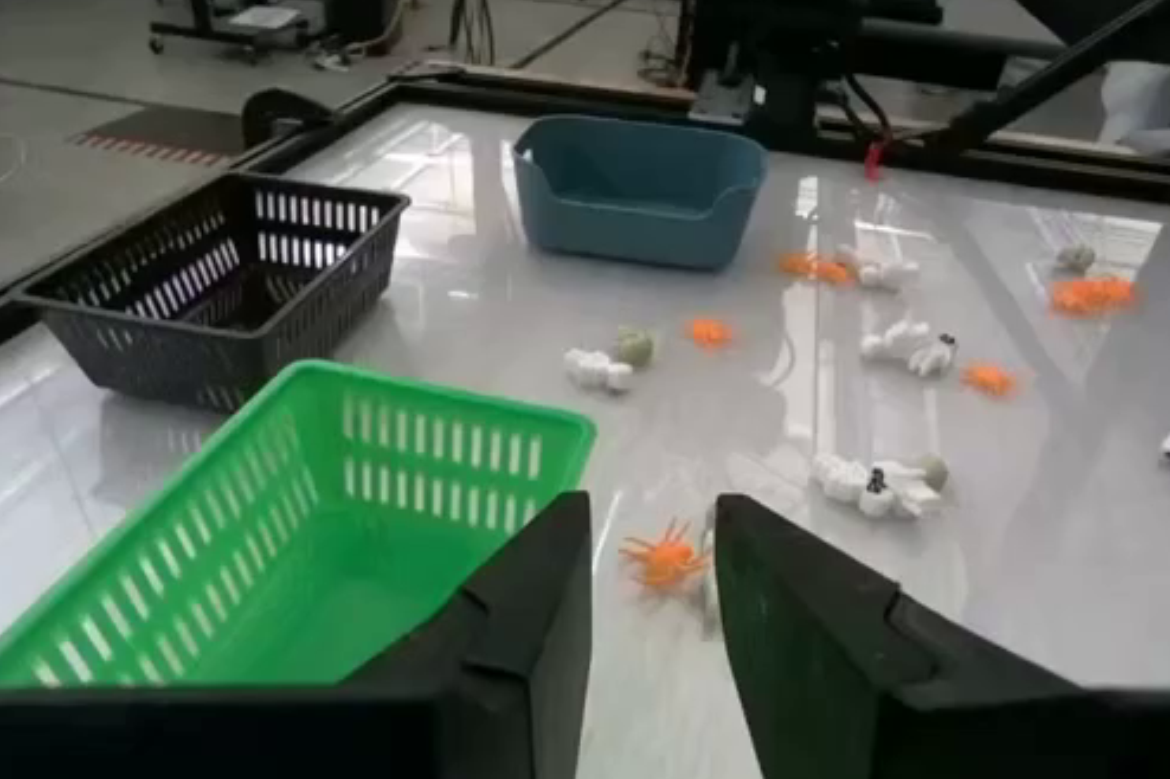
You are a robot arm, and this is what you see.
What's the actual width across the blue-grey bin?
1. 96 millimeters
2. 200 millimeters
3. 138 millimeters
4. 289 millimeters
3
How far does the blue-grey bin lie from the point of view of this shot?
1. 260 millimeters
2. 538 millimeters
2
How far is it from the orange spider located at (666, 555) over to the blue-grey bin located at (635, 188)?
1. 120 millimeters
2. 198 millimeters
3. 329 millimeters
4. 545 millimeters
3
